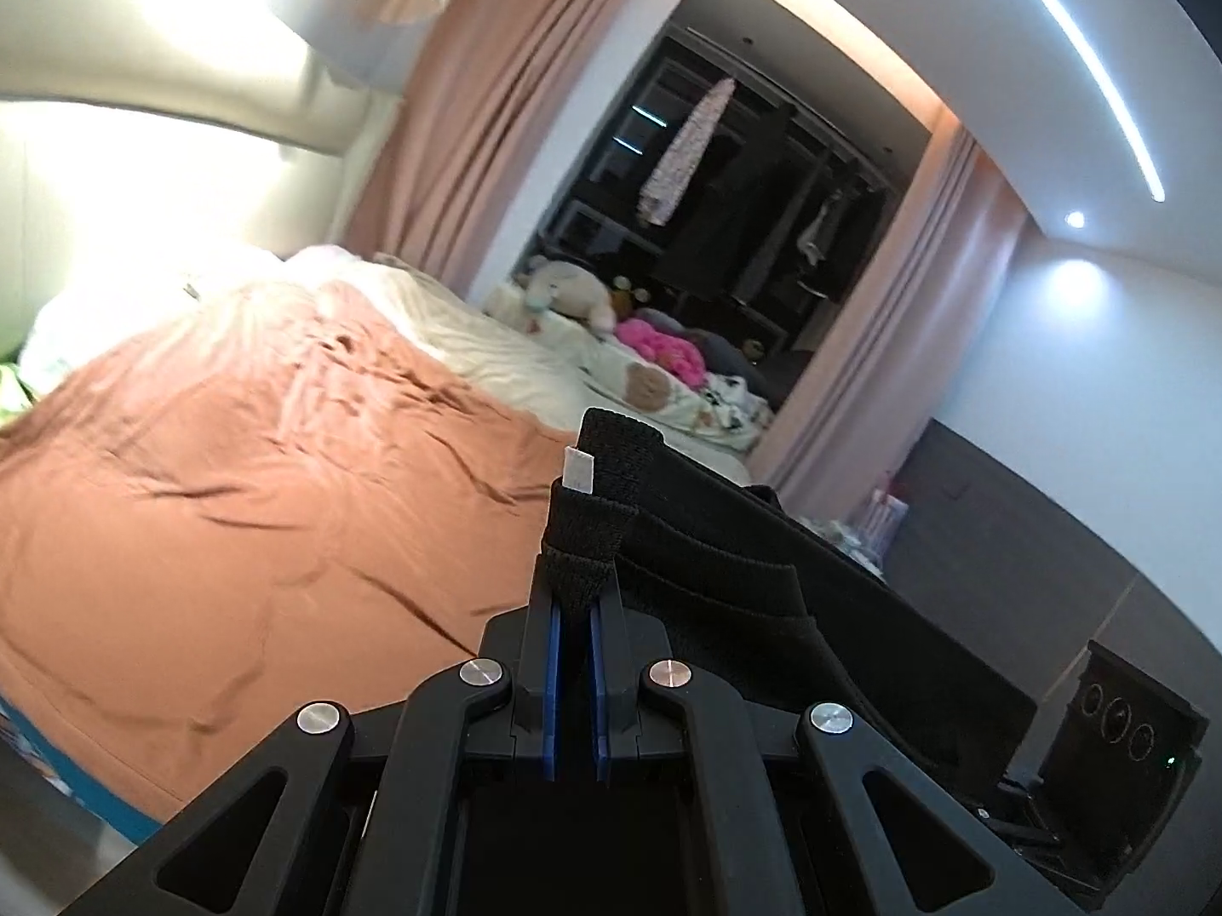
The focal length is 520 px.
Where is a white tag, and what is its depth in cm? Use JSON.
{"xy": [576, 473], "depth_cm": 11.3}
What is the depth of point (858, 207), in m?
1.964
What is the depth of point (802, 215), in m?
2.003
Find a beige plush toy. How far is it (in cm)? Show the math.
Position in the image: (567, 289)
Edges: (528, 280), (613, 310)
Span in pixels = √((613 − 528)² + (310 − 280)²) = 90 px
Actual span ≈ 31.9 cm
Depth = focal length × actual span ÷ span in pixels = 520 × 31.9 ÷ 90 = 184.3 cm
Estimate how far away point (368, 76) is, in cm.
121.5
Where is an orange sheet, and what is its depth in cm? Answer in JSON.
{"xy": [265, 508], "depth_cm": 58.1}
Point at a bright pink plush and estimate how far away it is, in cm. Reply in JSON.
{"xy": [676, 354], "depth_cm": 197.6}
